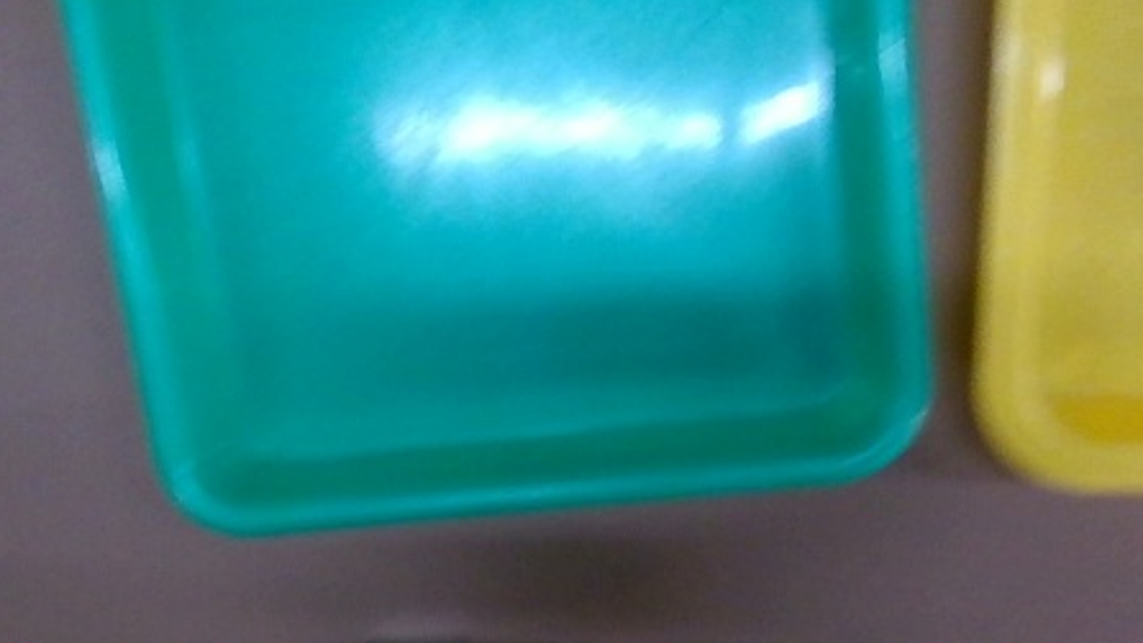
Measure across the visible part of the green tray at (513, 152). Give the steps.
True size ~ 25.4 cm
Edge pixels: (97, 181), (915, 137)
Size in pixels = sqrt((915 - 97)**2 + (181 - 137)**2) = 819 px
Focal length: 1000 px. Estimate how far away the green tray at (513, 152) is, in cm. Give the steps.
Depth = focal length * true size / size in pixels = 1000 * 25.4 / 819 = 31.0 cm
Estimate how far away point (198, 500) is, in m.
0.335
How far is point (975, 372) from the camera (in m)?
0.300
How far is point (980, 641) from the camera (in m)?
0.343
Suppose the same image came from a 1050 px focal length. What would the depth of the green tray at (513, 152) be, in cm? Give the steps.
Depth = focal length * true size / size in pixels = 1050 * 25.4 / 819 = 32.6 cm
